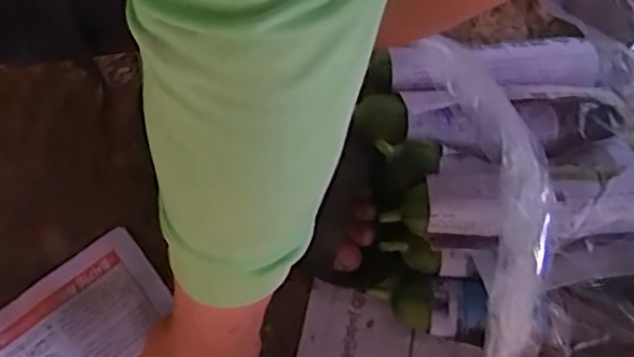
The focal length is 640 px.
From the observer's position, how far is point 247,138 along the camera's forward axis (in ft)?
0.747

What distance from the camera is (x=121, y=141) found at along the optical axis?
0.596m

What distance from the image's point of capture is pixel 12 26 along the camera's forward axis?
351 mm

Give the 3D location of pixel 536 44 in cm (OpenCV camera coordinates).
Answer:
(20.7, -13.0, 64.0)

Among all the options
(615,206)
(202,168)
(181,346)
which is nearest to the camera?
(202,168)

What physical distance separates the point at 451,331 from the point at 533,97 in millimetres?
213

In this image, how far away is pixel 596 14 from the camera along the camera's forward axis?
0.710m

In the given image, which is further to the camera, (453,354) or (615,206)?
(453,354)

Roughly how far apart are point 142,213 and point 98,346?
0.122m

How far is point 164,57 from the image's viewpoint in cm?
22.6

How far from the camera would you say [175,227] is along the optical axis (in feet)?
1.001

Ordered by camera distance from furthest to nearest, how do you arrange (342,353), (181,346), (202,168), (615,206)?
1. (342,353)
2. (615,206)
3. (181,346)
4. (202,168)

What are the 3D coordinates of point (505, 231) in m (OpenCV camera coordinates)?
(0.134, 0.037, 0.492)

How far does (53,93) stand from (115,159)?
103 millimetres

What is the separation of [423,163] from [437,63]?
0.301ft

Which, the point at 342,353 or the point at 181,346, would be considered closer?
the point at 181,346

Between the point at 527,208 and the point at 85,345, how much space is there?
0.376m

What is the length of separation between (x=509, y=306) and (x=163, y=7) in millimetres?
361

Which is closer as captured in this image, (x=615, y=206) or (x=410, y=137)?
(x=615, y=206)

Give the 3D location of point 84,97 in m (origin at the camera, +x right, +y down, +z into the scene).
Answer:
(-0.233, -0.081, 0.614)

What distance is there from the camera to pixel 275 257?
0.301 m

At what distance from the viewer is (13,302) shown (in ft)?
1.815

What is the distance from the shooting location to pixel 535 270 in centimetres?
47.3
